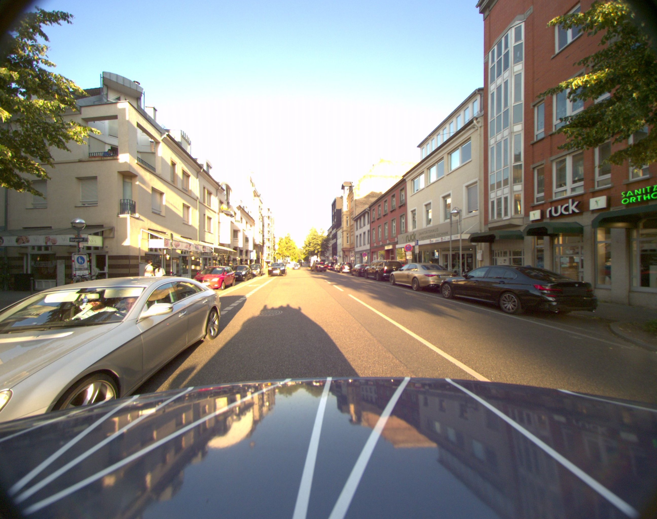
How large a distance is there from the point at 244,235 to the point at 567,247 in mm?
39424

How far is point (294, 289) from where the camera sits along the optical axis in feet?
45.1

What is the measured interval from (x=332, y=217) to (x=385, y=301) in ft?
213

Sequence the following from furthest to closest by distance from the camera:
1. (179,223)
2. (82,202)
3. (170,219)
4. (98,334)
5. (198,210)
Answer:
1. (198,210)
2. (179,223)
3. (170,219)
4. (82,202)
5. (98,334)

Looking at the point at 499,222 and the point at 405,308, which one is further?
the point at 499,222

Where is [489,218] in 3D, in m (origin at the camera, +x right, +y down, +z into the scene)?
(8.74, -2.41, 12.62)

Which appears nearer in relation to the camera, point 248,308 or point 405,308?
point 405,308

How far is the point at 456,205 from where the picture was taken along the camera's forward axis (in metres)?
15.7

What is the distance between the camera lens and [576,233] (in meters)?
8.56

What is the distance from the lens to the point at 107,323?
11.3 ft

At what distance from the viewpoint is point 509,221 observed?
36.8ft

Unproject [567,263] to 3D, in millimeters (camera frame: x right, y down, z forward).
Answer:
(9578, 46, 9281)

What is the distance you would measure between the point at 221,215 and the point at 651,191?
101 feet

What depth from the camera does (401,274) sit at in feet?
45.3

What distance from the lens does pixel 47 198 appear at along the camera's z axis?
1340cm

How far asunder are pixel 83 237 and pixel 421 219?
874 inches

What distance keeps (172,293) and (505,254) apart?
50.8 feet

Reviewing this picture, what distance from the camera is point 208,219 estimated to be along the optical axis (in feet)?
81.1

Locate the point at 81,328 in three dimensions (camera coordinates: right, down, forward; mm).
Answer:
(-3494, 927, 3250)

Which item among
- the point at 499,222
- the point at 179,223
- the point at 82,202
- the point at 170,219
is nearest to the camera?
the point at 499,222

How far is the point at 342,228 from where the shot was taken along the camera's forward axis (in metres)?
49.4

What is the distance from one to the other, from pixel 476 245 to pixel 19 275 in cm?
2707

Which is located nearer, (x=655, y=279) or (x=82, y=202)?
(x=655, y=279)
